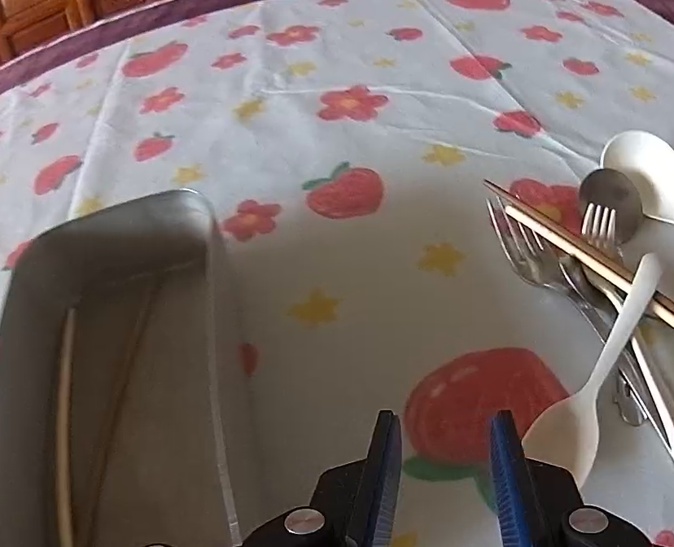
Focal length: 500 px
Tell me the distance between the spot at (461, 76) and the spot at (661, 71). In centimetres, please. Roughly 21.7 centimetres in a straight line.
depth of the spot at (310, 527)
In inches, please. About 3.0 inches from the camera.
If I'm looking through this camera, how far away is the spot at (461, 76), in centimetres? The spot at (461, 76) sits about 39.6 centimetres away.
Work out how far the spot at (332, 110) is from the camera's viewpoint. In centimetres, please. I'd estimate 37.8 centimetres.
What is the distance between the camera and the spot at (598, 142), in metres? The spot at (598, 142) sits about 0.324 metres away.
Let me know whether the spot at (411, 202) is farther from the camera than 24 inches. no
